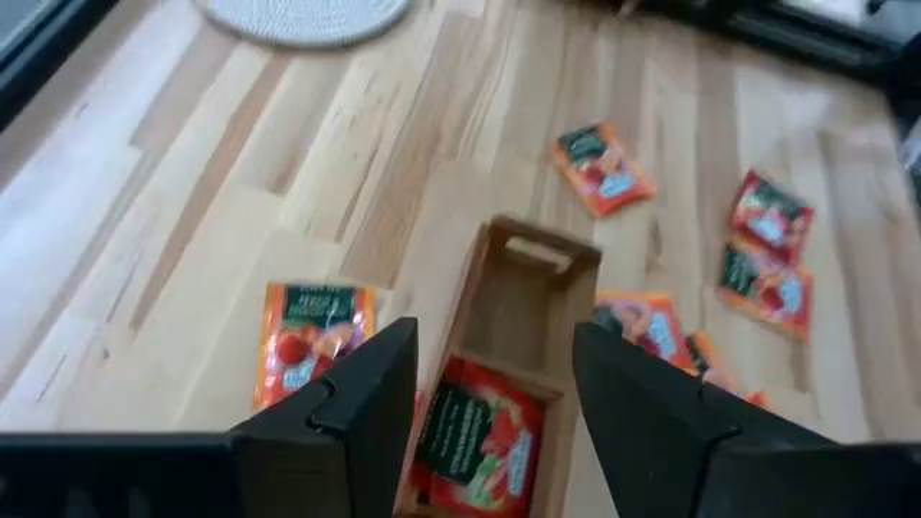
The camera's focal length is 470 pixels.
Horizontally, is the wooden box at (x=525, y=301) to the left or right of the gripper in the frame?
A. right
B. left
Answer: A.
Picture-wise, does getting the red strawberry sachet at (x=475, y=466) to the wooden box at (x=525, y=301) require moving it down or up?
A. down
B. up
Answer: B.
